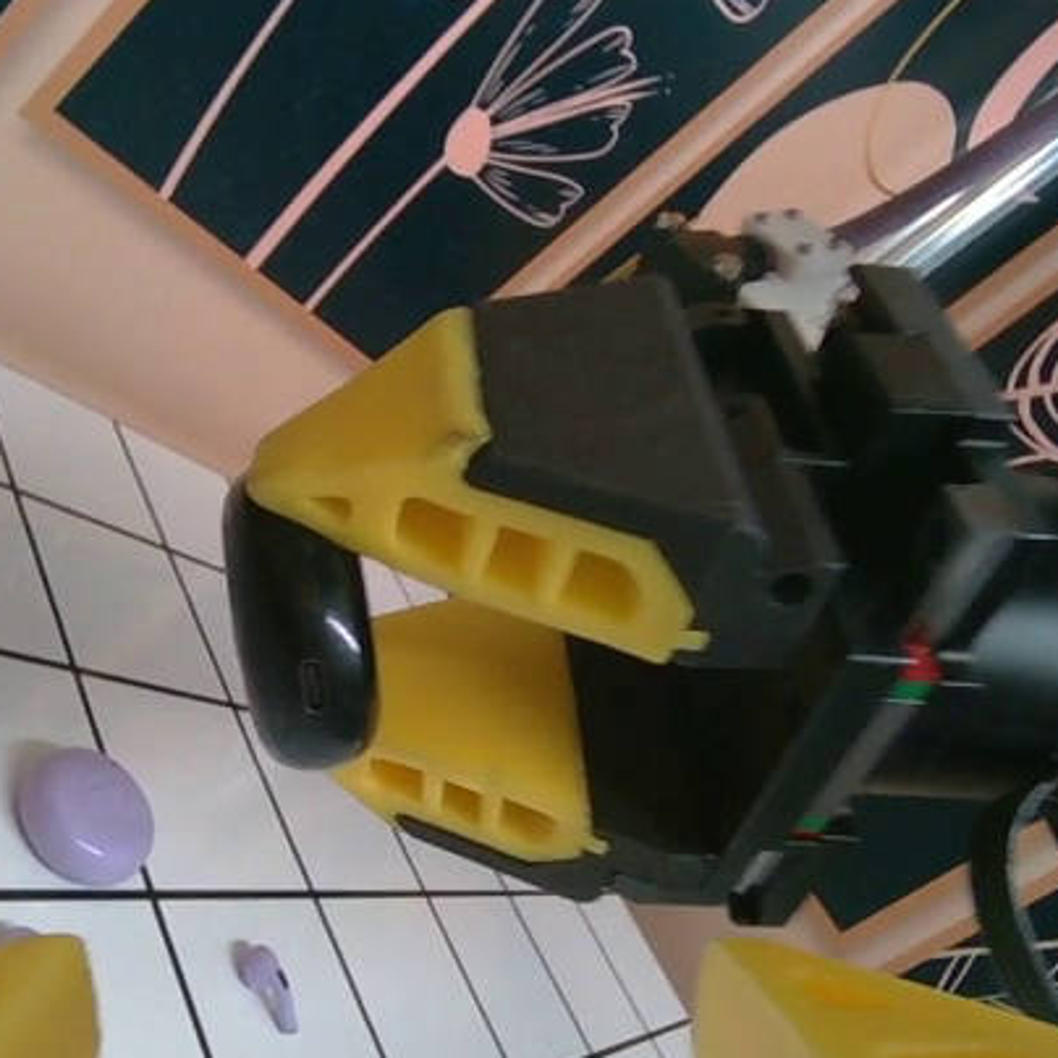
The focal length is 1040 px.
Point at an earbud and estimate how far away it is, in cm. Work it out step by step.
Pixel: (268, 985)
Opposite edges: (244, 952), (297, 1017)
Span in the image = sqrt((297 - 244)**2 + (1017 - 952)**2) = 84 px
Real span ~ 3.0 cm
Depth = focal length * real span / span in the image = 1040 * 3.0 / 84 = 37.1 cm
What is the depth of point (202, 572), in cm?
56.1
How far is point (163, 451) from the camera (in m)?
0.620
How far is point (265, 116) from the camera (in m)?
0.521
